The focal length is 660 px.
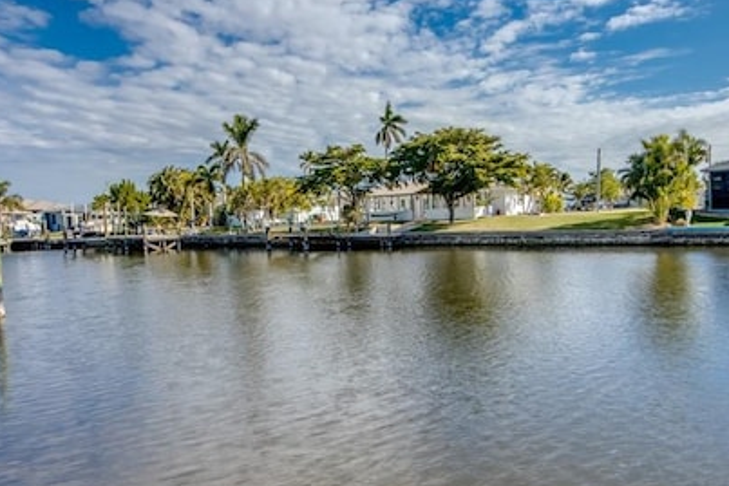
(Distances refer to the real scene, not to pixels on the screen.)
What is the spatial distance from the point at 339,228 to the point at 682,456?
67962 mm

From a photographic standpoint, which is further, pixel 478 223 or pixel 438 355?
pixel 478 223

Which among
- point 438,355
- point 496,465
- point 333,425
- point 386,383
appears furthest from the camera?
point 438,355

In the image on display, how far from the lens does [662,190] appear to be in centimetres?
5363

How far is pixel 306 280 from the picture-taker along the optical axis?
130ft

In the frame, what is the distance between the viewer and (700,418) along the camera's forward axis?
11689 mm

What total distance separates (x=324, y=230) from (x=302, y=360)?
60.4m

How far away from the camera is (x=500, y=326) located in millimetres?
21782

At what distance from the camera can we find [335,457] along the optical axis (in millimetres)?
10883

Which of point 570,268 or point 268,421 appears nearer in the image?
point 268,421

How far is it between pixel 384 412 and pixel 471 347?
618 centimetres

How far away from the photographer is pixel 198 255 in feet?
228

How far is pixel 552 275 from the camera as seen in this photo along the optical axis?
3581 cm

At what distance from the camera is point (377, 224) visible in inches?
3115

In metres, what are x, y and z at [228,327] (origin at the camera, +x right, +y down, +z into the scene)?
(-4.80, 3.03, 24.03)

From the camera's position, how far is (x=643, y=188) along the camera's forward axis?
55537mm

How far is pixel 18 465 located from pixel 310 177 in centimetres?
6914

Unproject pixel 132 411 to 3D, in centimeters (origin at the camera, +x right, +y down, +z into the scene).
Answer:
(-476, 348, 1412)

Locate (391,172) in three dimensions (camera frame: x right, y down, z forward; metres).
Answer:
(3.18, -8.04, 74.95)

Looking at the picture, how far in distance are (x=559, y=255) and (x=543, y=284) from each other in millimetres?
17024

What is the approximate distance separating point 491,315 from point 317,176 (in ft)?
186

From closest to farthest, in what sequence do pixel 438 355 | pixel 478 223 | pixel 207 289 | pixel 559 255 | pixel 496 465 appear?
pixel 496 465 < pixel 438 355 < pixel 207 289 < pixel 559 255 < pixel 478 223
